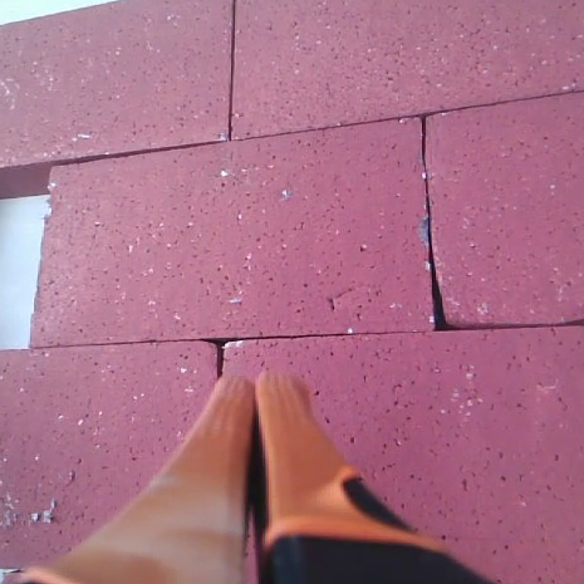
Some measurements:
Question: How far are the gripper fingertips from the brick at (548, 185) in cm? Leave out the unit.
Answer: 24

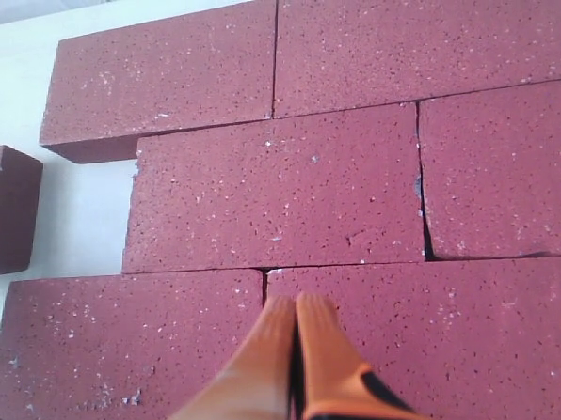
Question: How far are the gripper fingertips from the brick at (513, 162) in cm? Leave out the unit.
Answer: 24

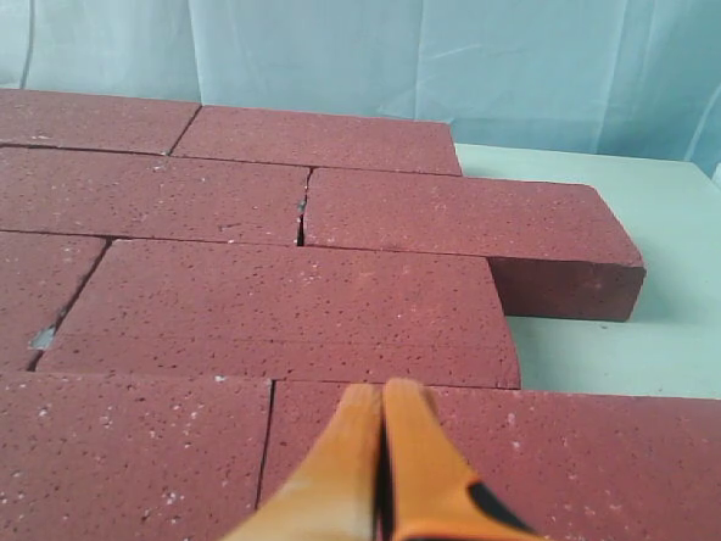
Question: How far are the gripper fingertips from the brick at (564, 258) in cm? Leave out the unit.
Answer: 31

